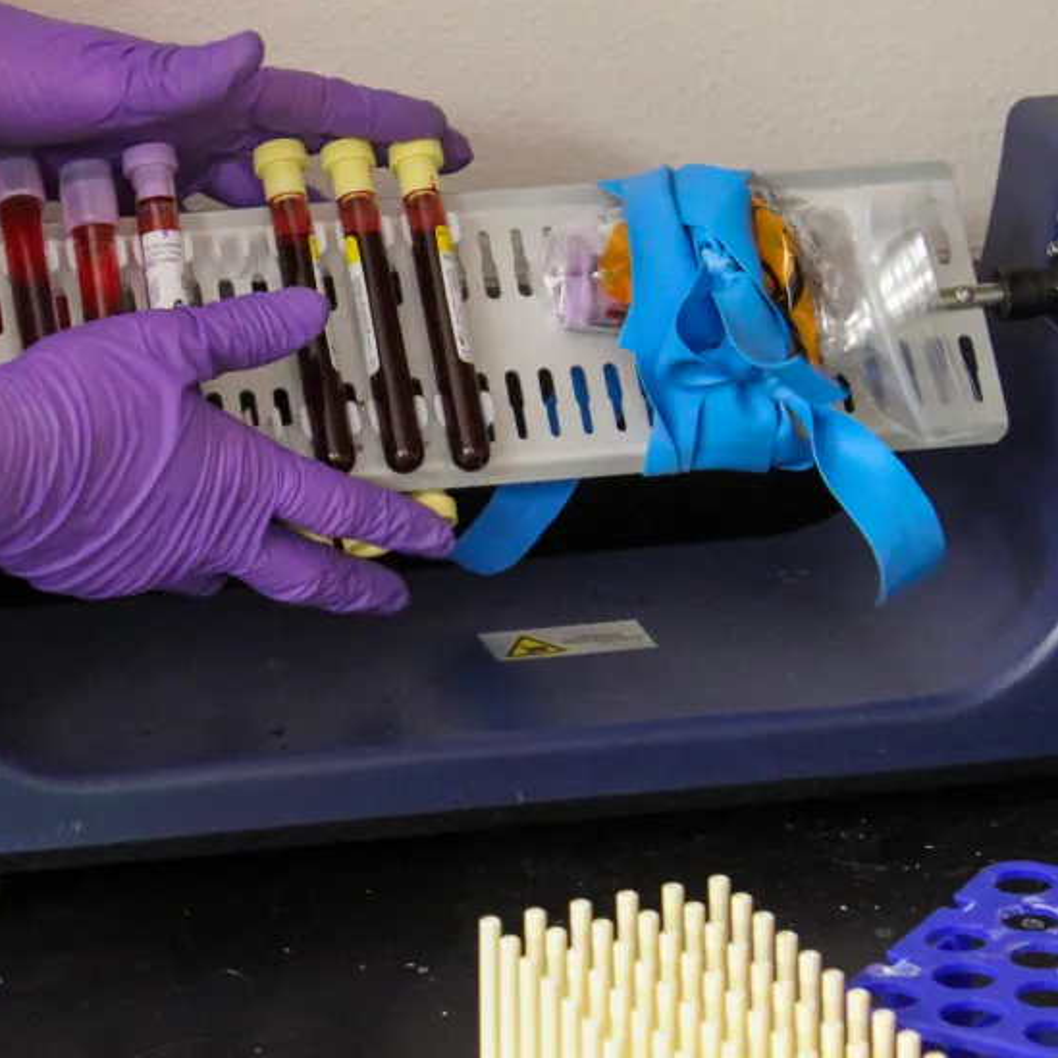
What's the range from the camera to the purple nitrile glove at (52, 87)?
Approximately 106.9 centimetres.

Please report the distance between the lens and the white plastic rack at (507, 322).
Close to 104.0 centimetres.

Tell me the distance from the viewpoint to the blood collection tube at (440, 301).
Around 103.0 centimetres.

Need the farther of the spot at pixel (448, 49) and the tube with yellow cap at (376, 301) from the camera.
It's the spot at pixel (448, 49).

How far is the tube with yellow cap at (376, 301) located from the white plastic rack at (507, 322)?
Estimated: 4.3 centimetres.

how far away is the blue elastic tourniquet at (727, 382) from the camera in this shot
It's roughly 101.3 centimetres from the lens.

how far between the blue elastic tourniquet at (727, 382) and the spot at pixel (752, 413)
I'd say 1.2 centimetres.

